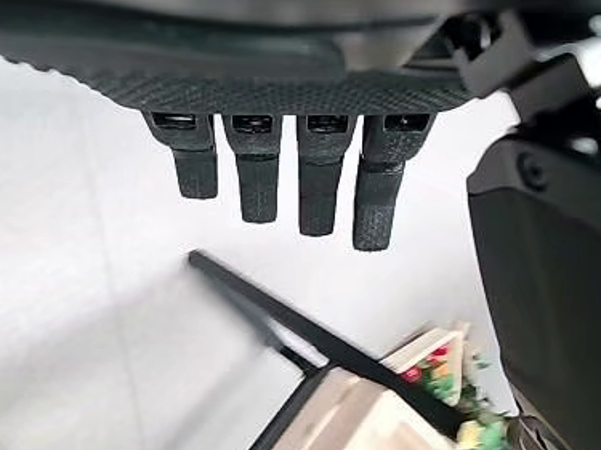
Range to the spot at (271, 172)?
1. 7.7cm
2. 16.3cm
3. 1.7cm
4. 3.6cm
2
What's the range from the camera to the spot at (340, 383)?
1. 86.4cm
2. 48.8cm
3. 27.6cm
2
Are the camera and the spot at (8, 194) separated by more than 40cm?
1. No
2. Yes
2
